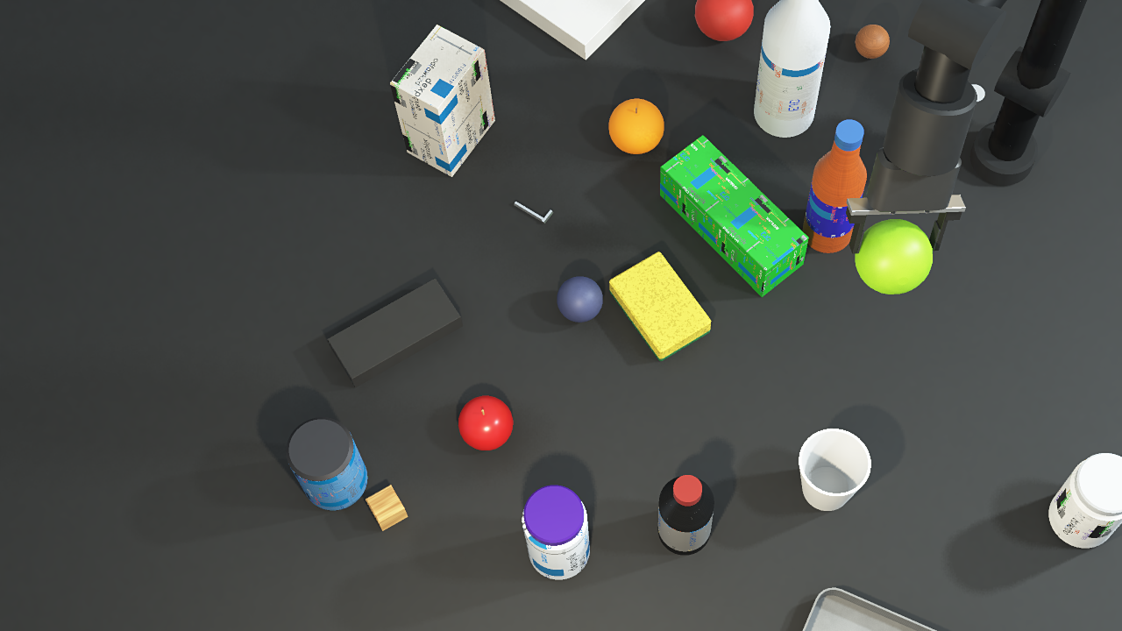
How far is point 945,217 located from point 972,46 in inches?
9.10

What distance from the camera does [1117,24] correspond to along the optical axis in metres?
2.073

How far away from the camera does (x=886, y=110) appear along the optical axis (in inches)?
80.04

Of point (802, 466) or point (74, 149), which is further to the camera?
point (74, 149)

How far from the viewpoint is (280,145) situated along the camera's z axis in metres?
2.050

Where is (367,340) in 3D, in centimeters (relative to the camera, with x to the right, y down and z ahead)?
(-22.7, 2.9, 189.9)

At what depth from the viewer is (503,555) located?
71.29 inches

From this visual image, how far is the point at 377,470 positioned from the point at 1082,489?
0.774 meters

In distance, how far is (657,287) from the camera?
6.264 ft

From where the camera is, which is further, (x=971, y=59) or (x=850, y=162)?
(x=850, y=162)

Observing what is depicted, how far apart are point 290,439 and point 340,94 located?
0.525 meters

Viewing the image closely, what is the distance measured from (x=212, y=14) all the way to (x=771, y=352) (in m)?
0.869

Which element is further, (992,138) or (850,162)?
(992,138)

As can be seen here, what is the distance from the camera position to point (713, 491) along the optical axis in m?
1.832

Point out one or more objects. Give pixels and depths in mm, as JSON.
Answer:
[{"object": "box", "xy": [733, 216], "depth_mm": 1899}]

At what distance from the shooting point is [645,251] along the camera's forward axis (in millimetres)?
1964

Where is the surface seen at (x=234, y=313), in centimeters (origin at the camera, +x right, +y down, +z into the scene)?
(-39.4, -0.3, 195.3)

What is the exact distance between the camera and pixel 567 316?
1900 mm
